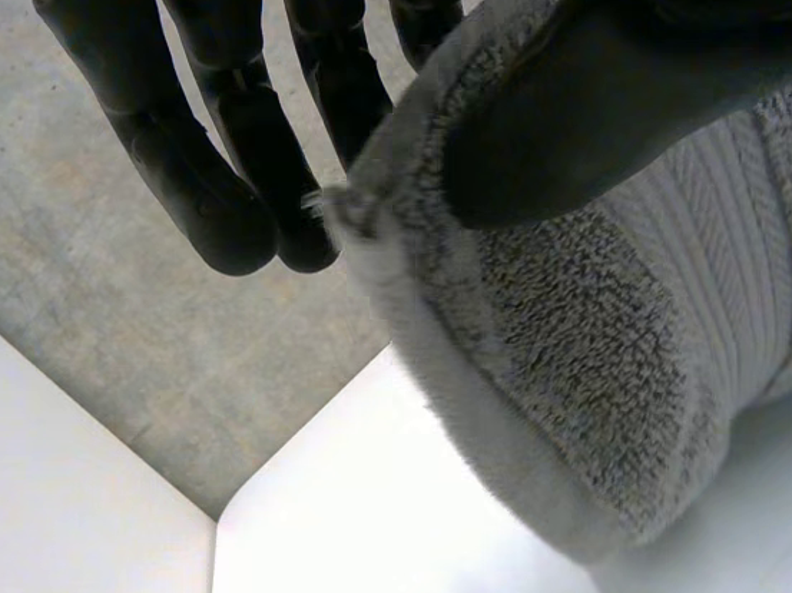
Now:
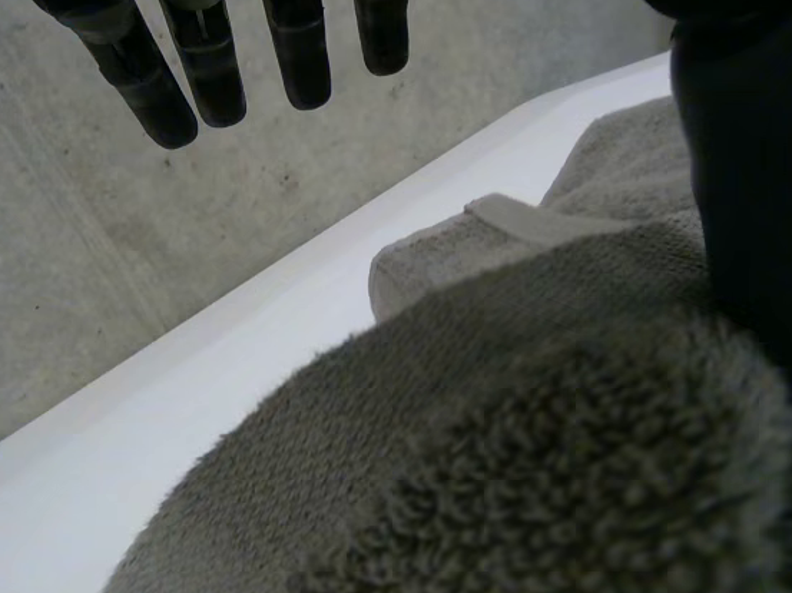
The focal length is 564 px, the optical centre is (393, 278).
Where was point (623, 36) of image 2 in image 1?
out of view
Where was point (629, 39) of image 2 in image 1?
out of view
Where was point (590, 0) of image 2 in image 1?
out of view
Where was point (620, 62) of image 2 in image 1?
out of view
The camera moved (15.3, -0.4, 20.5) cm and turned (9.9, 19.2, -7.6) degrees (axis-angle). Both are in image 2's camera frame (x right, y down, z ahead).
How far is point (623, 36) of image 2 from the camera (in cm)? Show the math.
Match in image 1: out of view, so can't triangulate
Estimated depth ≈ 105.0 cm
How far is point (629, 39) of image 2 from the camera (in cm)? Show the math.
Match in image 1: out of view, so can't triangulate
Estimated depth ≈ 106.3 cm
